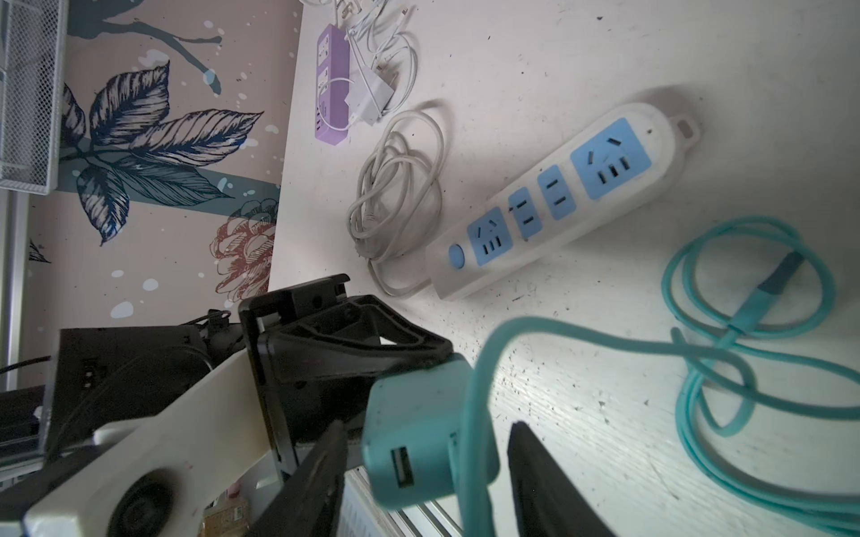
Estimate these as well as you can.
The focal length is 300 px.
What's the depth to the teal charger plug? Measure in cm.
Maybe 8.8 centimetres.

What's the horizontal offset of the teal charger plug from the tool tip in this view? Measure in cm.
Looks like 0.4 centimetres left.

